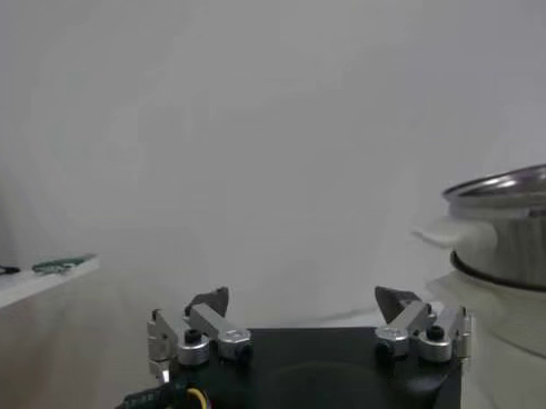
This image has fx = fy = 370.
Operator: Could you estimate how far the spot at (348, 75) is from the camera? [inches] Just the number.
Robot: 25.3
Operator: is the spot at (318, 17) nearer to camera compared to the spot at (515, 257)
(yes/no)
Robot: no
Operator: Report the depth value at the spot at (526, 129). [inches] Just the number.
Robot: 24.5
Operator: Give me the range from the camera to the spot at (514, 155). [inches] Just the number.
Robot: 24.7
Operator: How far is the spot at (526, 129) away from the spot at (244, 183)? [inches] Just the number.
Robot: 20.0
Operator: Does the spot at (424, 77) sit beyond the 50 inches mark from the camera? (yes/no)
Robot: no
